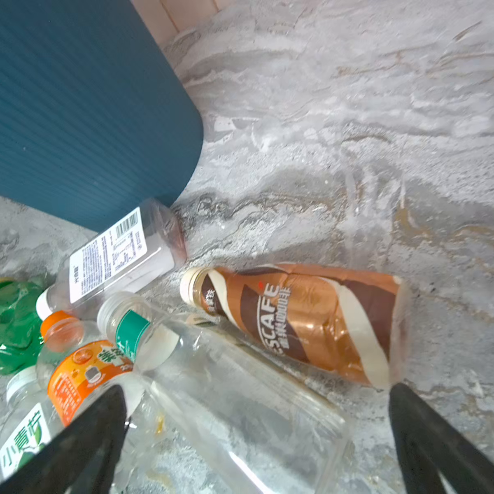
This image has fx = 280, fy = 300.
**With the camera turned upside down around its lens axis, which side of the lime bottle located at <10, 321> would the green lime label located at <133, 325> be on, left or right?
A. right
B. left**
B.

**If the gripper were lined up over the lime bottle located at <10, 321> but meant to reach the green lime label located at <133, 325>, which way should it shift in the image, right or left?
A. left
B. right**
B.

